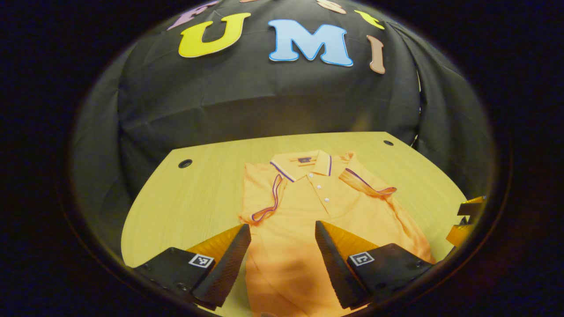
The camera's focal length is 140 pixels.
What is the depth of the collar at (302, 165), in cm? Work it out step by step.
True size ≈ 15.7 cm
Edge pixels: (277, 168), (331, 163)
Size in the image = √((331 - 277)² + (168 - 163)²) = 54 px
Depth = focal length · true size / size in the image = 140 · 15.7 / 54 = 40.7 cm
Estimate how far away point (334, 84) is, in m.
0.497
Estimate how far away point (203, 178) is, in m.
0.364
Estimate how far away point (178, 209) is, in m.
0.253
